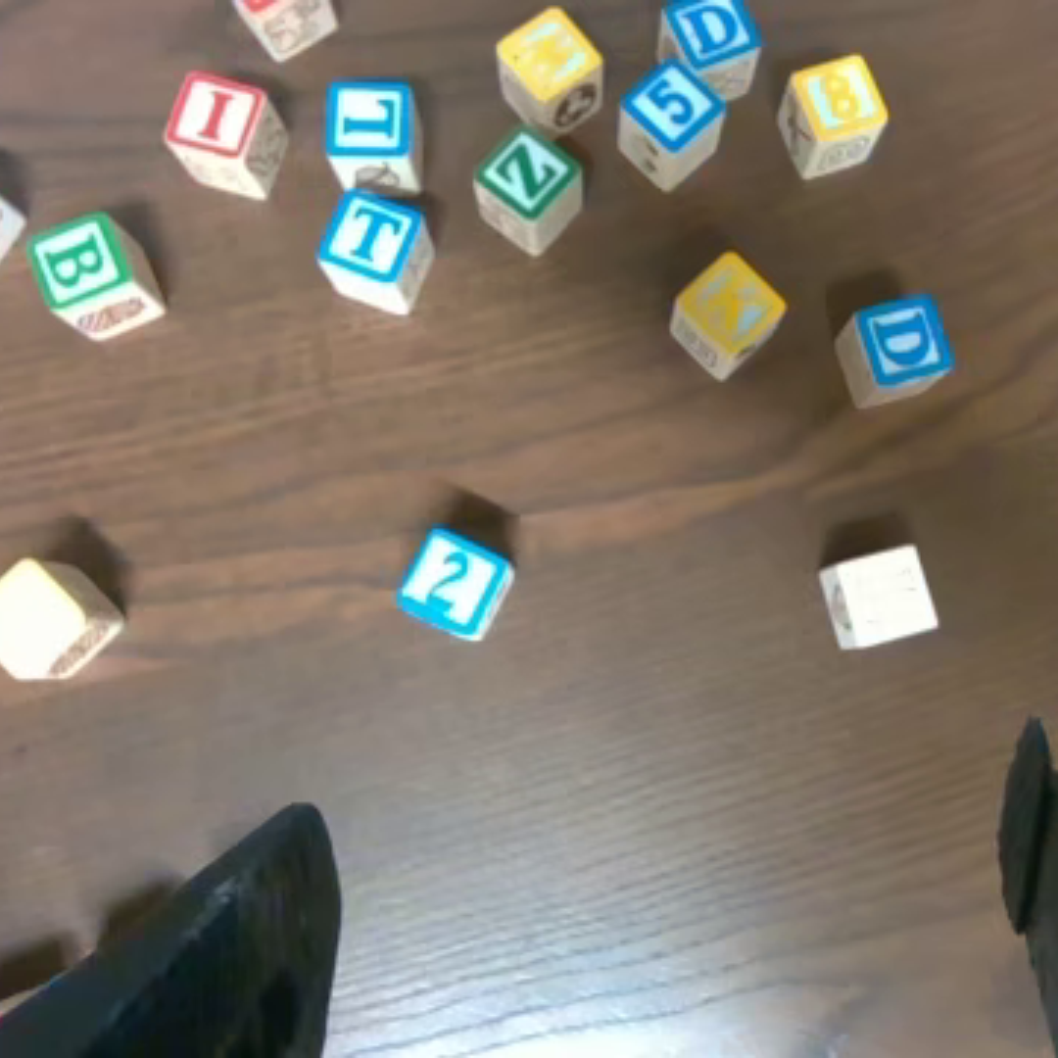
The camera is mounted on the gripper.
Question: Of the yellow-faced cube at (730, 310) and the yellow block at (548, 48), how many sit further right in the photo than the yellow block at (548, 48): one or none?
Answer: One

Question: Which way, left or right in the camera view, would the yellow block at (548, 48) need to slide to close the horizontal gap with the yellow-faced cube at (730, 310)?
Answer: Right

